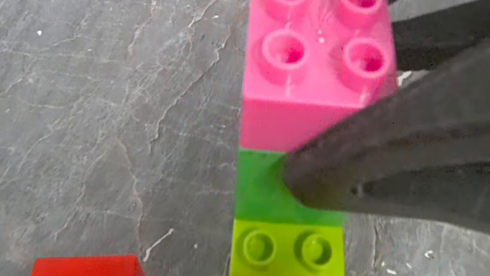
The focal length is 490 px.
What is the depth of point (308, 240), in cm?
11.5
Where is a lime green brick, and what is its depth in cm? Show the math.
Position in the image: (272, 248)
Endpoints: (232, 248), (343, 253)
Size in pixels = sqrt((343 - 232)^2 + (253 - 248)^2) = 111 px
True size ≈ 2.6 cm
Depth = focal length * true size / size in pixels = 490 * 2.6 / 111 = 11.5 cm
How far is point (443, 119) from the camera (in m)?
0.08
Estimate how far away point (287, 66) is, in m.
0.09
